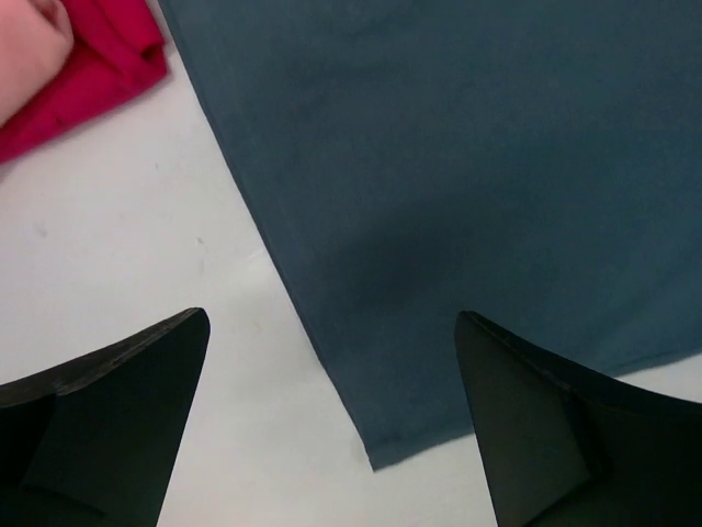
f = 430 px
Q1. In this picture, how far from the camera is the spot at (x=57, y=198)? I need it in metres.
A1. 0.277 m

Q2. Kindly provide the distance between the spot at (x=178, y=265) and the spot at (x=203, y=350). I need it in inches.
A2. 5.5 in

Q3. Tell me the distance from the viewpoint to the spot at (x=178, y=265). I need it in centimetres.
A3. 27.3 cm

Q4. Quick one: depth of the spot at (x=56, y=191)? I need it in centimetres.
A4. 27.6 cm

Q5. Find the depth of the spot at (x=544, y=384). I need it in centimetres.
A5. 8.6 cm

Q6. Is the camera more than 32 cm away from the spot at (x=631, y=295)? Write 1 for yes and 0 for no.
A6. 0

